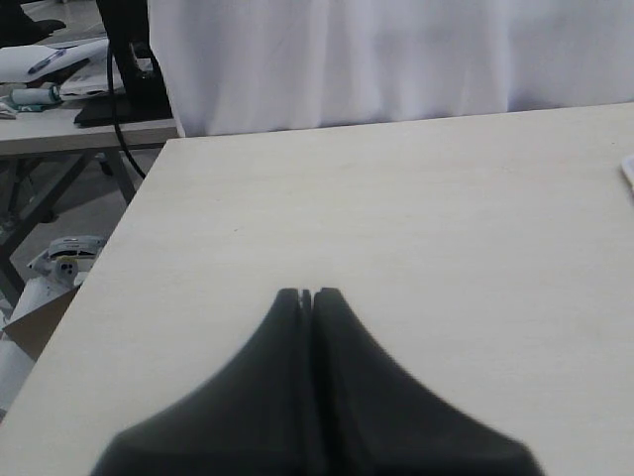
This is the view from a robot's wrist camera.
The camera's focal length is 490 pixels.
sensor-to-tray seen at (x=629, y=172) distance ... 51.4 centimetres
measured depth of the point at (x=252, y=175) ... 59.0 centimetres
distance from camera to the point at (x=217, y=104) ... 67.6 centimetres
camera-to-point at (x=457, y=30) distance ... 61.7 centimetres
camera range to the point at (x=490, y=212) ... 47.9 centimetres
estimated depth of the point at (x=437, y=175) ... 55.0 centimetres
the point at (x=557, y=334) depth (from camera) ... 34.8 centimetres
